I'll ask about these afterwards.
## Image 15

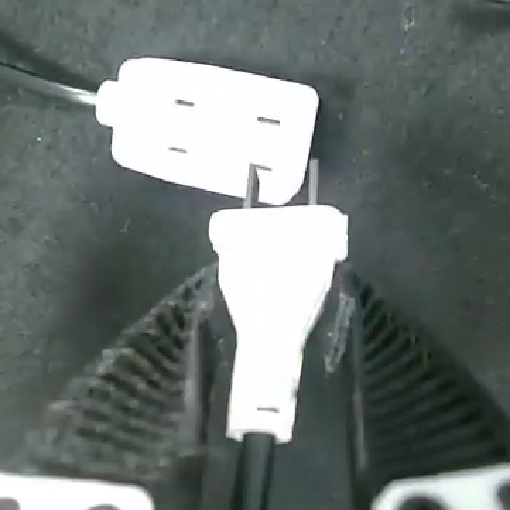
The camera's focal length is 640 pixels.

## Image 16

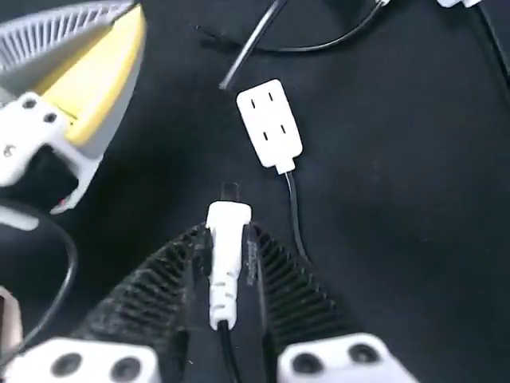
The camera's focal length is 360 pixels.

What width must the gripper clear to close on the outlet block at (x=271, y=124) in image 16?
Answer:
0.029 m
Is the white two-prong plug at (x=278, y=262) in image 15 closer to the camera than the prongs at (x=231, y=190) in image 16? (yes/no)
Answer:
yes
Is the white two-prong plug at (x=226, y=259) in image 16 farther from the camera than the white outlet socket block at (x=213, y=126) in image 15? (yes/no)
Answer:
no
